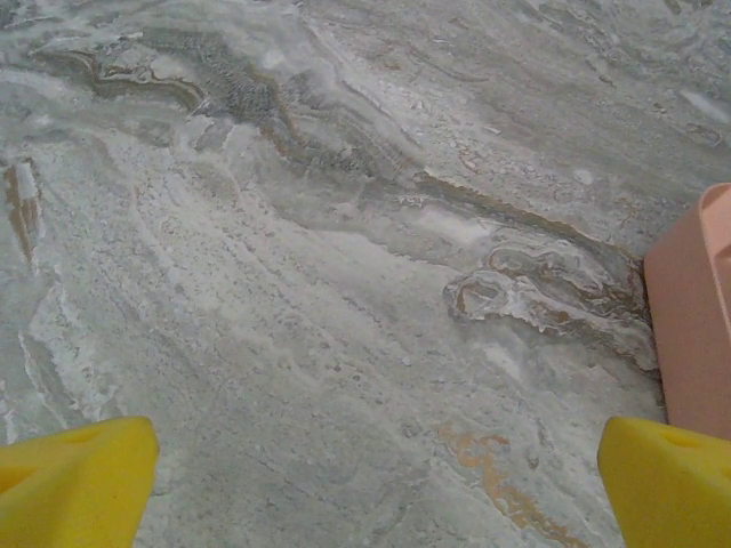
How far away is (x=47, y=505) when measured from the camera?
64 mm

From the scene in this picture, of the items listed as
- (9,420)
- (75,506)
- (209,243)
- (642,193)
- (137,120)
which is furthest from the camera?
(642,193)

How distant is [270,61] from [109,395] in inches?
7.22

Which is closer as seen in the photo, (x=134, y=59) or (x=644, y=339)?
(x=644, y=339)

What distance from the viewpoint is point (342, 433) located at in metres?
0.163

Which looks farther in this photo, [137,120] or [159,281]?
[137,120]

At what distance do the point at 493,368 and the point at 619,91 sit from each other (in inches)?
7.83

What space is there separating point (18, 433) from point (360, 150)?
0.581 ft

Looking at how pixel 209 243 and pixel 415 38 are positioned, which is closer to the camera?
pixel 209 243

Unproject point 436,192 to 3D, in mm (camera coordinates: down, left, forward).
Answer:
(-40, -32, 217)

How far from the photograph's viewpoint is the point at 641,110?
26.4 cm

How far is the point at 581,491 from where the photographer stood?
0.541 feet

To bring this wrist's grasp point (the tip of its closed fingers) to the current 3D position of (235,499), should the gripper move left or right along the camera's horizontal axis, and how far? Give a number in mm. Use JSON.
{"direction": "left", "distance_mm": 47}

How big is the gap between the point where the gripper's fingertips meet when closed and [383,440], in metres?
0.076

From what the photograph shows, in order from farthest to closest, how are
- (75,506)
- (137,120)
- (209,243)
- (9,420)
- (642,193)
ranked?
(642,193)
(137,120)
(209,243)
(9,420)
(75,506)

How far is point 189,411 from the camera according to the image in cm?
16.0

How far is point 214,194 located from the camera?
200 mm

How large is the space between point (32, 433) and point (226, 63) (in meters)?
0.191

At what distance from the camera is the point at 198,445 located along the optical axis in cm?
15.5

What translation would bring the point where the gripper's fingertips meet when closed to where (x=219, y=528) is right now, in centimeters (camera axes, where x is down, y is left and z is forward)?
(4.8, 5.1, 5.2)

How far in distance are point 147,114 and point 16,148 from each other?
57 mm

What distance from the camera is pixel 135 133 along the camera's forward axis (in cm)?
20.9

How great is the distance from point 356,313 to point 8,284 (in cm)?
13.5

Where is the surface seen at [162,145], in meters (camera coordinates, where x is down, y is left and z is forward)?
(-0.060, 0.097, 0.208)

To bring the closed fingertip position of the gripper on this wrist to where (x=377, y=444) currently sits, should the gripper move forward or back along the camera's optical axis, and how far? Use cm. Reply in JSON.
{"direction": "forward", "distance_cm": 7.0}

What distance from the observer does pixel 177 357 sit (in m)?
0.167

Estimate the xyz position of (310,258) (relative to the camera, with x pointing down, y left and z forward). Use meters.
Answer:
(-0.007, 0.026, 0.192)
